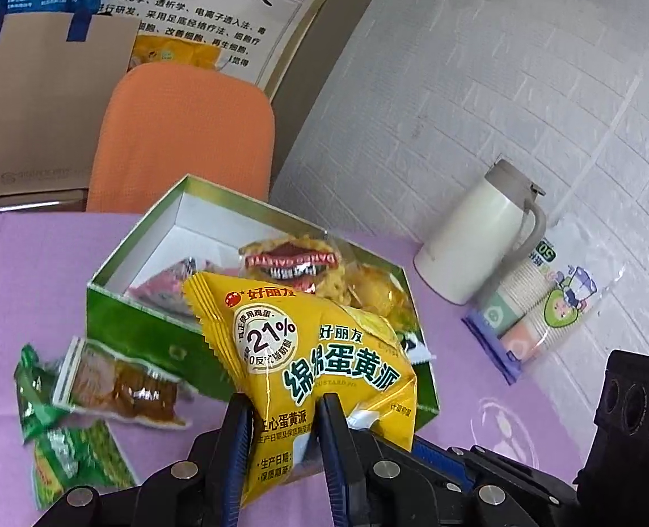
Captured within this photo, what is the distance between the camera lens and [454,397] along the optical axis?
380 millimetres

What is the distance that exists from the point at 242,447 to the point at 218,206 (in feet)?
1.046

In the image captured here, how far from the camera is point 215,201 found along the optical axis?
364 millimetres

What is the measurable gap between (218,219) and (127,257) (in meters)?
0.144

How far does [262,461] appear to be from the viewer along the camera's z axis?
0.097 metres

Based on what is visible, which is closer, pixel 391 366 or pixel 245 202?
pixel 391 366

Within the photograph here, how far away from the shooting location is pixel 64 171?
0.537 metres

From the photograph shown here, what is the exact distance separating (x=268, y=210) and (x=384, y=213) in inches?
19.10

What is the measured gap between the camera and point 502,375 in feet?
1.583

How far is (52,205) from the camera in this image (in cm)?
53.3

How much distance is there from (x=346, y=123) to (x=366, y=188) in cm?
20.9

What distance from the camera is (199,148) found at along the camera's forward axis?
0.593 meters

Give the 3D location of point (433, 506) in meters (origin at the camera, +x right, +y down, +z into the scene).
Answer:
(0.024, 0.049, 0.058)

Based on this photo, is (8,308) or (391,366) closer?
(391,366)

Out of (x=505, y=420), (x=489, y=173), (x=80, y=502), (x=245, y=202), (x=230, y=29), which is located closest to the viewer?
(x=80, y=502)

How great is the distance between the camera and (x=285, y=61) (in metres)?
0.887

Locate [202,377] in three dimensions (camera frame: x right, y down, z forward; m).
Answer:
(-0.084, 0.078, 0.222)

